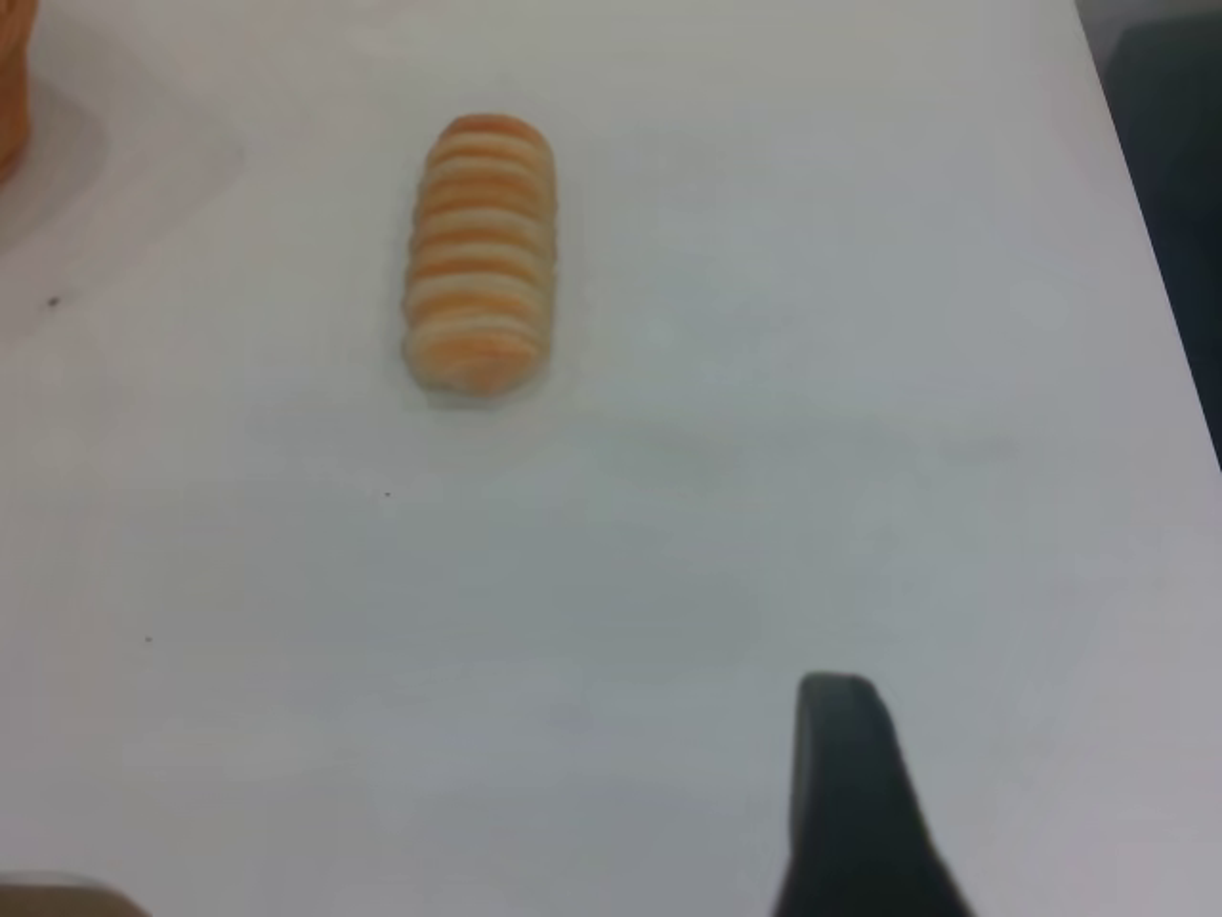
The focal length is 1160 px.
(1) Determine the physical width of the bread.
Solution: Approximately 6.3 centimetres.
